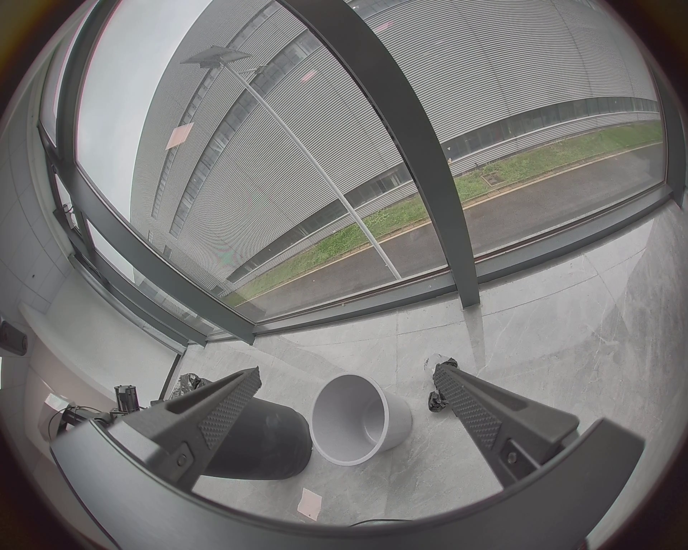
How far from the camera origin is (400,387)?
0.563 metres

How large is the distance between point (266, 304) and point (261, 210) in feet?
2.176

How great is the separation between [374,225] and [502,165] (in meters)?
0.410

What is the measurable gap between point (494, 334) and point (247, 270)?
103.9cm

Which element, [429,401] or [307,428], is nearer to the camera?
[429,401]

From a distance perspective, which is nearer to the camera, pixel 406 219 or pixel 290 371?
pixel 406 219

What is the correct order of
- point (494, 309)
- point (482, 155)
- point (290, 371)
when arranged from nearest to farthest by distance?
point (482, 155) → point (494, 309) → point (290, 371)

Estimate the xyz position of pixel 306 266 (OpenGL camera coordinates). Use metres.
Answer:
(-0.158, 0.042, -0.769)

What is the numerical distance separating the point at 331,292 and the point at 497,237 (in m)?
0.719

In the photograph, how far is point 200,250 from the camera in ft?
2.597

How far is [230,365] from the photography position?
1.354m

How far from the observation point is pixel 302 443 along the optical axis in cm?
53.7

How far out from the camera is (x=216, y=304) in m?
1.168

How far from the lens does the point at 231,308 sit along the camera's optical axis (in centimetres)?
122.1

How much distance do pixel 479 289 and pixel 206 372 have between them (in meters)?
2.446

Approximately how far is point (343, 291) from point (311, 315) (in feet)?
0.884

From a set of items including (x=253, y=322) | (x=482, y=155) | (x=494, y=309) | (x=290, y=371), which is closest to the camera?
(x=482, y=155)

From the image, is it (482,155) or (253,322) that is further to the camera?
(253,322)

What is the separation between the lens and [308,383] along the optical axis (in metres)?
0.783

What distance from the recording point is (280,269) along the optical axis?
0.807m

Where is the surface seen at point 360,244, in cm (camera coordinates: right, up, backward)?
(5.7, 11.0, -64.0)

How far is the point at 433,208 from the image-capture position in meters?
0.348

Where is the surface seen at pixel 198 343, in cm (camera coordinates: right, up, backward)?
(-200.1, -91.1, -206.9)
